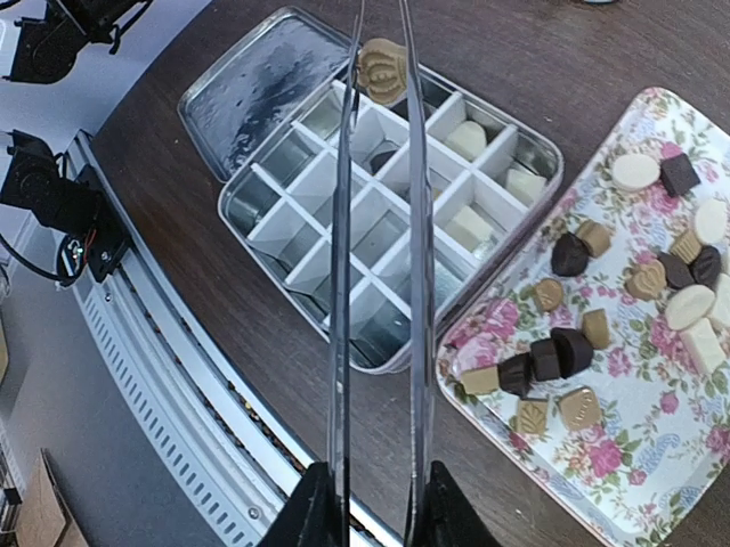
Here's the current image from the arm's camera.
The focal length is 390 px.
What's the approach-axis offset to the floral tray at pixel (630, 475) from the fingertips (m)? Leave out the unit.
0.059
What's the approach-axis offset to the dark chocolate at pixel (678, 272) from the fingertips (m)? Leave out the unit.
0.121
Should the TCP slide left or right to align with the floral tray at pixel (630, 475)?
right
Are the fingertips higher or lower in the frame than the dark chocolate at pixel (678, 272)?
Lower
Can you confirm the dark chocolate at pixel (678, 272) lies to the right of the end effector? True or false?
True
